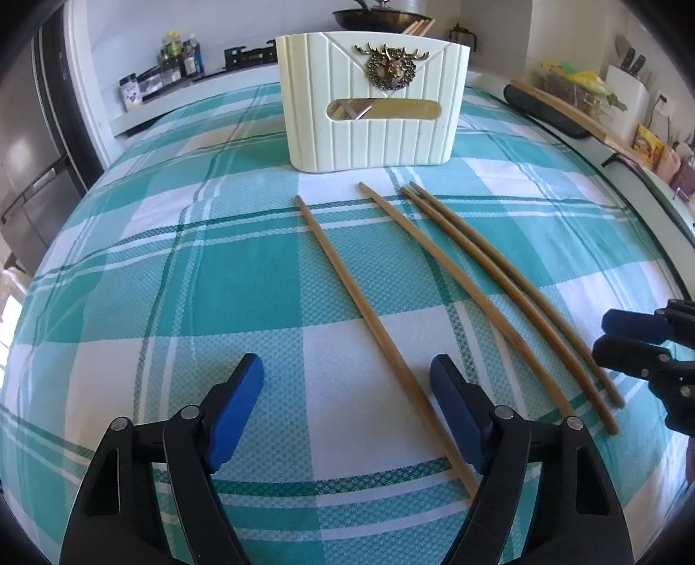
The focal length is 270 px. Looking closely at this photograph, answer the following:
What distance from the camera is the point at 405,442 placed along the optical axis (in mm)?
99

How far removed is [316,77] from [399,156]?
0.103m

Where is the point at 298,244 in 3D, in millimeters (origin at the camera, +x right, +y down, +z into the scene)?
(-30, -28, 168)

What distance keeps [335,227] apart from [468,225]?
9.3 centimetres

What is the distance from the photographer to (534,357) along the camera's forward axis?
0.113 metres

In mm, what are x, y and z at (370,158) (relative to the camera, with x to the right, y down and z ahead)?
(22, -113, 215)

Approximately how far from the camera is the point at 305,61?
13.8 cm

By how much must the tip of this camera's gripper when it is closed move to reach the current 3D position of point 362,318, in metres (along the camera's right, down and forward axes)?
(0.009, -0.019, 0.006)

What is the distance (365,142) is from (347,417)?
0.202 meters

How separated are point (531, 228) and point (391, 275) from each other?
0.454 ft

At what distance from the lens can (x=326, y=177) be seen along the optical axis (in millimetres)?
214

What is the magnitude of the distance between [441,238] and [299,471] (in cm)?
15.7

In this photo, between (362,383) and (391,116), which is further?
(391,116)

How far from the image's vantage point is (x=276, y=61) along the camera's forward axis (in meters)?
0.496

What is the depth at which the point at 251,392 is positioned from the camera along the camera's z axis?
9.8cm

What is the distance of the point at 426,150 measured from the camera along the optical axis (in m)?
0.215

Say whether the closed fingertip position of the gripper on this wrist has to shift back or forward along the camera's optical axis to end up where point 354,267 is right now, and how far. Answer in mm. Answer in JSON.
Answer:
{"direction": "forward", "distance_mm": 25}

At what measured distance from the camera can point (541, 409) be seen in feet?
0.325

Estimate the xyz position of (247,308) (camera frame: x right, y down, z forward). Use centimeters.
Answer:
(-5.3, 1.1, 14.0)

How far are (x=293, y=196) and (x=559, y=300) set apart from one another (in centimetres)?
21.0

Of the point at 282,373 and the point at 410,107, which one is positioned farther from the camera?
the point at 410,107

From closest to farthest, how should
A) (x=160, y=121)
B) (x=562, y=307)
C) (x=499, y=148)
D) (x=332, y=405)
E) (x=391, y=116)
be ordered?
(x=332, y=405) → (x=562, y=307) → (x=391, y=116) → (x=499, y=148) → (x=160, y=121)

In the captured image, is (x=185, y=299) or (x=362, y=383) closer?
(x=362, y=383)

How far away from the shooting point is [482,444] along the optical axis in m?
0.062

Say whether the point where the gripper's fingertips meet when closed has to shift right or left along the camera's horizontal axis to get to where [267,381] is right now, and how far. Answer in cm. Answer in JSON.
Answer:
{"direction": "left", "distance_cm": 3.6}

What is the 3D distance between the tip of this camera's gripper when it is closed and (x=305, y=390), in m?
0.027

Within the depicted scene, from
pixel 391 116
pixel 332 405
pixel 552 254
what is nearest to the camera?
pixel 332 405
